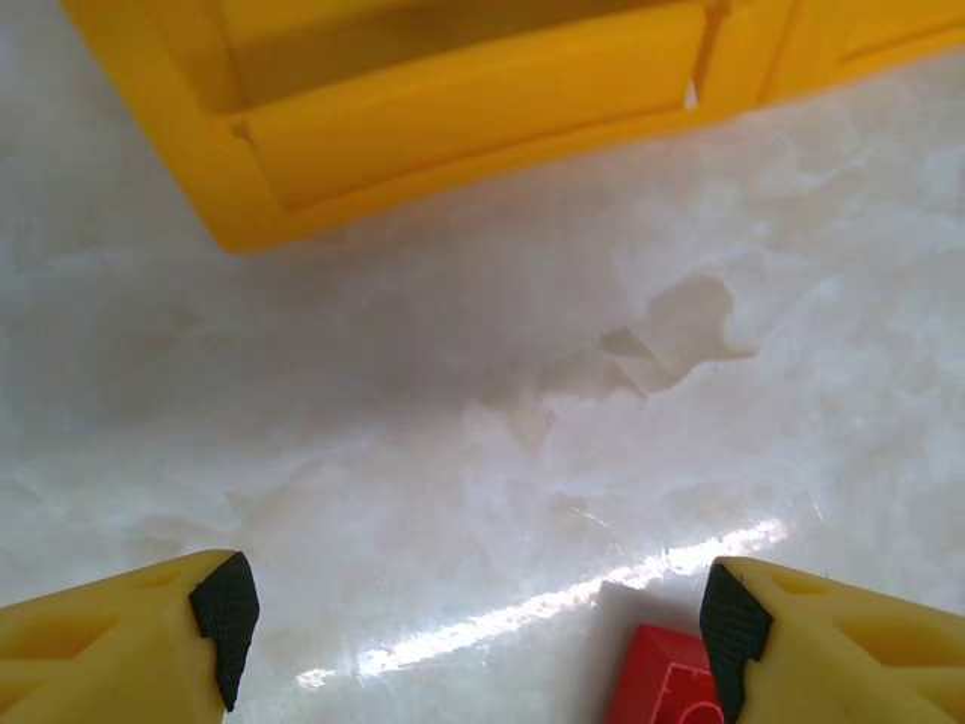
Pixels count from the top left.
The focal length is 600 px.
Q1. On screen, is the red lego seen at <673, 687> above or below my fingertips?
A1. In the image, the red lego seen at <673, 687> is below the fingertips.

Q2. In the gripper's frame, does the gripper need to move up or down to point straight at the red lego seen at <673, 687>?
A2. Move the gripper down.

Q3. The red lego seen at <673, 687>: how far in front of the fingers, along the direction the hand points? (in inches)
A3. 1.2 in along the approach axis.

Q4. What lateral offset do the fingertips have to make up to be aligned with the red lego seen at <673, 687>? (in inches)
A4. Maybe 2.0 in right.

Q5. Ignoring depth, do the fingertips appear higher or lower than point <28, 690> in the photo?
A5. In the photo, the fingertips appear higher than point <28, 690>.

